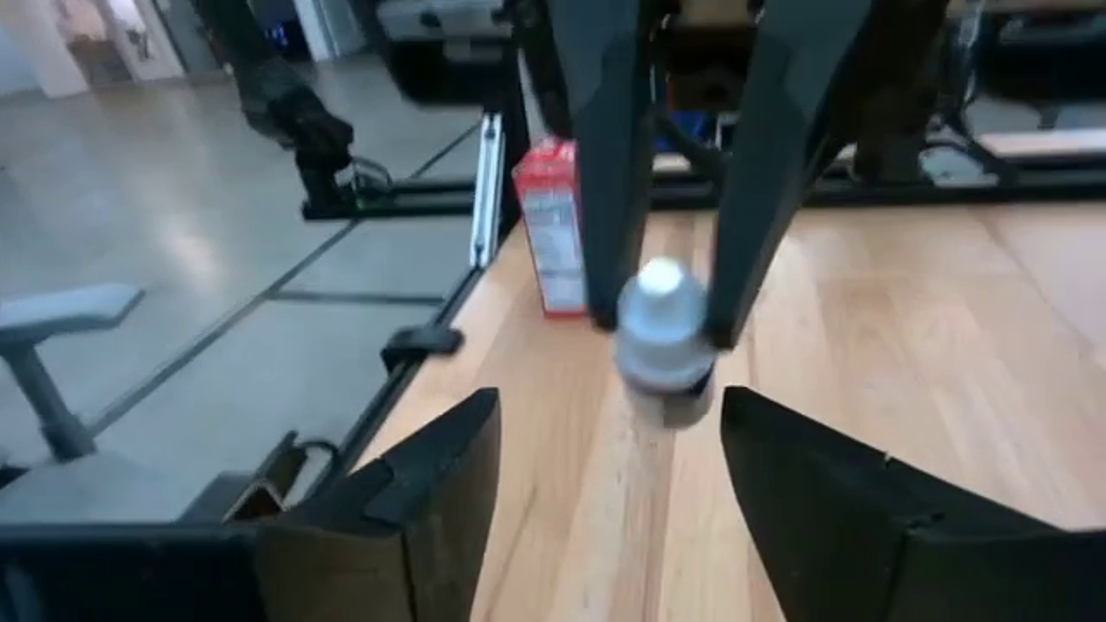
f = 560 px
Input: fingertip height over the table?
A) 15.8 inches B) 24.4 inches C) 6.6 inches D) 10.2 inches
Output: C)
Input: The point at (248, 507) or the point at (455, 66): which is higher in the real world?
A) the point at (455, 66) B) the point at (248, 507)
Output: A)
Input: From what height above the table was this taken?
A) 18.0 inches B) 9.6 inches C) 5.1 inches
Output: B)
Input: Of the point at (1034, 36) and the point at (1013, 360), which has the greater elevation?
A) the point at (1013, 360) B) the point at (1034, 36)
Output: B)
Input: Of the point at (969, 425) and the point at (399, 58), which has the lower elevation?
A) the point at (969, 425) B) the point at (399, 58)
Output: A)
